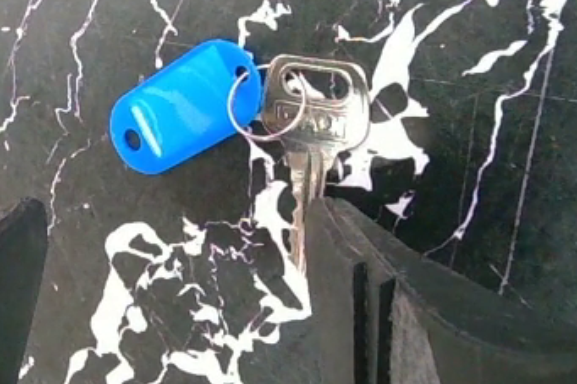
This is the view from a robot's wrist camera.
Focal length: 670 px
Question: If the picture were mirrored vertically, on which side of the bright blue tag located at (173, 117) would the silver key located at (332, 126) show up, left or right?
Answer: Right.

Question: Which half of the photo would a careless crop have to discard to lose the bright blue tag located at (173, 117), left or right?
Answer: Left.

